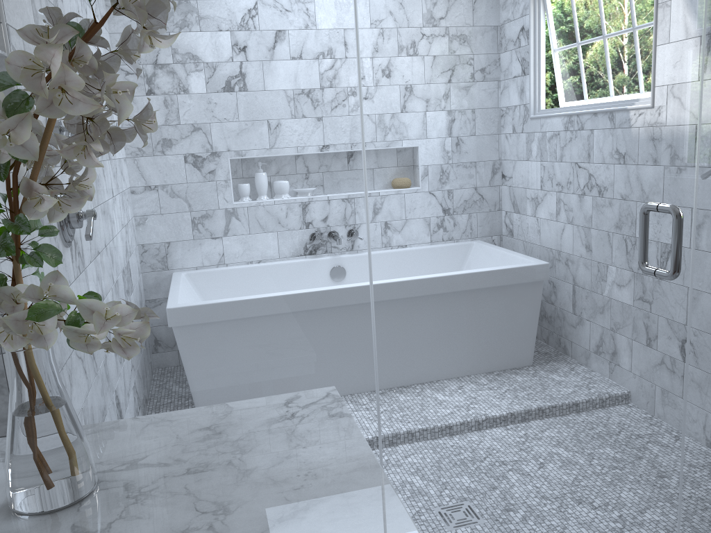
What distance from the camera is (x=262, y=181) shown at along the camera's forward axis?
542cm

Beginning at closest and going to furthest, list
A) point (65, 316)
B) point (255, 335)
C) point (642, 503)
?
point (642, 503)
point (65, 316)
point (255, 335)

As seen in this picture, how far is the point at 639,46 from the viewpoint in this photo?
15.6 ft

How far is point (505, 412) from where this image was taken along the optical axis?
383 centimetres

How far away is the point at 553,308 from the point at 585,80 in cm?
193

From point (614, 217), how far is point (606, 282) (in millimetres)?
480

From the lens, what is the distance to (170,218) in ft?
17.6

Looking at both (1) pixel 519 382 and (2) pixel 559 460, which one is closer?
(2) pixel 559 460

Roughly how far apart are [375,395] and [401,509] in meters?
3.43

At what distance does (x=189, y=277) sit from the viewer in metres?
5.22

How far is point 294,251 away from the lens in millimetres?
5254

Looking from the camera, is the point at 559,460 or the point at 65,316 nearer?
the point at 559,460

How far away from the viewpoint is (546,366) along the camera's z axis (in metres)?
4.35

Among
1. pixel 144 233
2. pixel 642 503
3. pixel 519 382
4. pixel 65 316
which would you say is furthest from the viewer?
pixel 144 233

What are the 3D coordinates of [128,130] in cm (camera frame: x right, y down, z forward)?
(-31, -18, 84)

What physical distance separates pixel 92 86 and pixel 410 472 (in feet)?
10.3

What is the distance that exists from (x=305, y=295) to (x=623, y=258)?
7.37 ft

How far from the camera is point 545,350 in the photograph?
460 centimetres

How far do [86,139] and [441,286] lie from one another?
3.74 m

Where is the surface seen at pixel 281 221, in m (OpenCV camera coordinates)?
(-0.64, -0.39, 5.32)

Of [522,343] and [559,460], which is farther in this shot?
[522,343]

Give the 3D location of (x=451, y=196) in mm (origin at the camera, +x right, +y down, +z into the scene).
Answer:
(837, -614, 5361)

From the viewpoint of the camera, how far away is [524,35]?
5.43 m
